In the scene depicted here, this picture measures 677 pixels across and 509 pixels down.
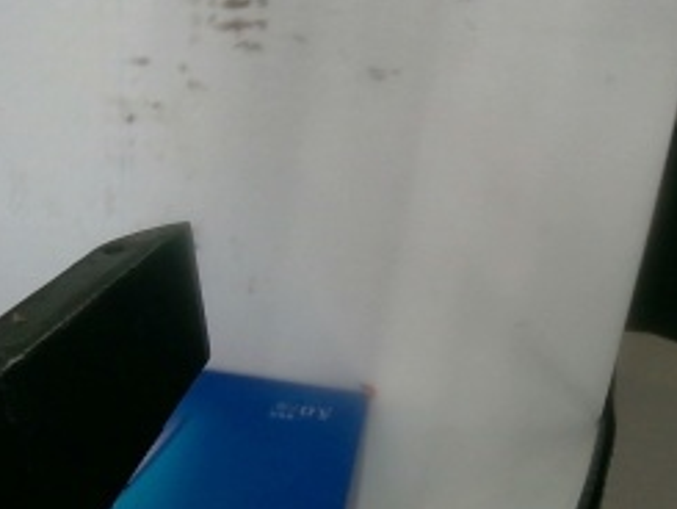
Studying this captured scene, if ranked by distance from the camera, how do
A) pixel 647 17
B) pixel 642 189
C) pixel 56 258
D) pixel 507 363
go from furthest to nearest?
pixel 56 258 → pixel 507 363 → pixel 642 189 → pixel 647 17

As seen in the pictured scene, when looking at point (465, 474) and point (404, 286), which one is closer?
point (404, 286)

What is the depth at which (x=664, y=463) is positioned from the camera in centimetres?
105.0

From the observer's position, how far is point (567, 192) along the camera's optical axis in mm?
317

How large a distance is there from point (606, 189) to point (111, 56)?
10.90 inches

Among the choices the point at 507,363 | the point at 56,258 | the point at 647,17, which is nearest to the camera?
the point at 647,17

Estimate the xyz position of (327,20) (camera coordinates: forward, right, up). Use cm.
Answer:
(31.1, -0.5, 12.2)

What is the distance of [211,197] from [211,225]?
1.6cm

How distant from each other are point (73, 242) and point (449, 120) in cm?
22.8

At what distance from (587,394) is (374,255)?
15.6 cm

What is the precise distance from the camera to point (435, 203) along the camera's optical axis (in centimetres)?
33.2

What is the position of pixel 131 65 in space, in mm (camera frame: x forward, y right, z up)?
(336, -108, 101)

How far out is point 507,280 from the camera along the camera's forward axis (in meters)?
0.339

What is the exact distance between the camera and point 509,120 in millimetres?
311

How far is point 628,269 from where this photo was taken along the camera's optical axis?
0.325 m

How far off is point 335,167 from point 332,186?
0.011 meters

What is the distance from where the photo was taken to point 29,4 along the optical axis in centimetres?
33.5

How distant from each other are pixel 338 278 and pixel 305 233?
32 millimetres

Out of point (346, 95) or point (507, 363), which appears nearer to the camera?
point (346, 95)

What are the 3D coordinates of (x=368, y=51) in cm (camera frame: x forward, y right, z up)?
(31.2, 1.6, 10.7)

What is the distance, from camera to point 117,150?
1.157ft

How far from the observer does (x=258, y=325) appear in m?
0.373

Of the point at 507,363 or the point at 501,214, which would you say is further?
the point at 507,363
